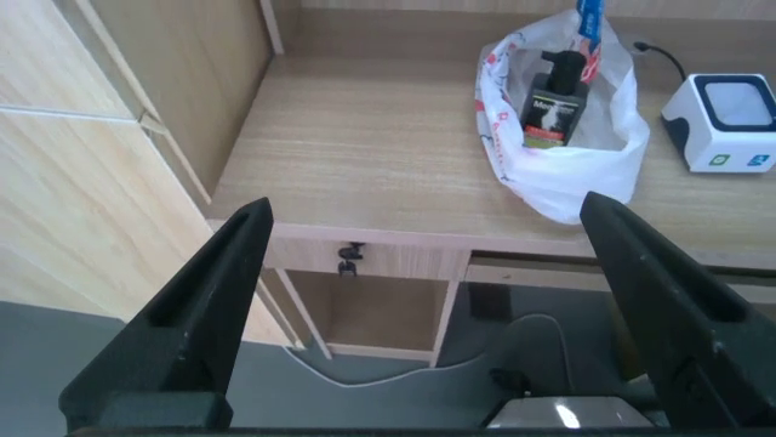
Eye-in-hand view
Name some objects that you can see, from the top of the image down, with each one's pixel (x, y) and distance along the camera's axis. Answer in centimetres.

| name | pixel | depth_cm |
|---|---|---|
| white scanner box | [719, 123] | 46.8 |
| white plastic bag | [604, 154] | 39.0 |

